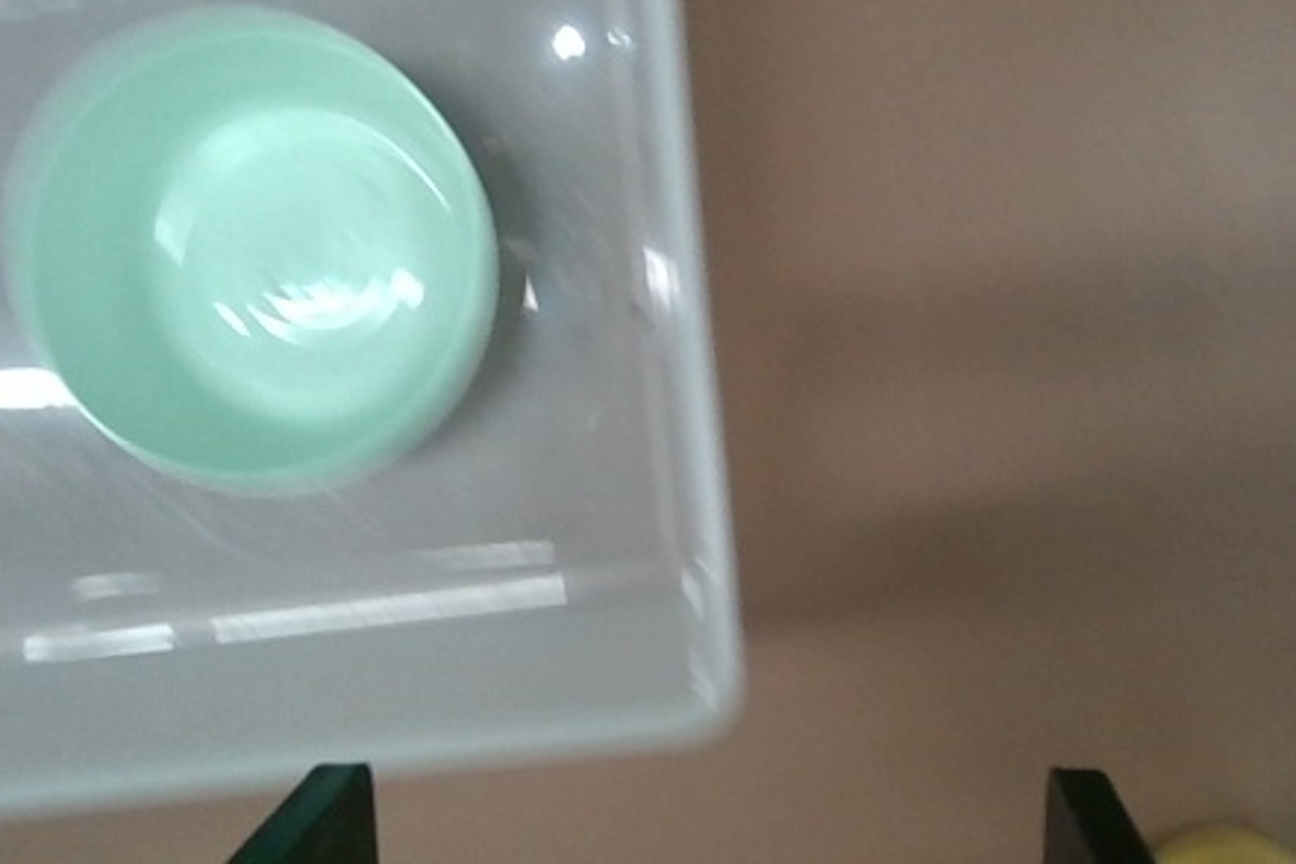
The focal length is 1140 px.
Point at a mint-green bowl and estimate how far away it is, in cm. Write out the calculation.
Location: (254, 248)
Endpoints: (109, 45), (395, 454)
Apparent size = √((395 - 109)² + (454 - 45)²) = 499 px
True size ≈ 14.5 cm
Depth = focal length × true size / apparent size = 1140 × 14.5 / 499 = 33.1 cm
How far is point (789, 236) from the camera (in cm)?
34.4
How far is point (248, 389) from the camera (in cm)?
33.7
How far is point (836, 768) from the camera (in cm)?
35.8
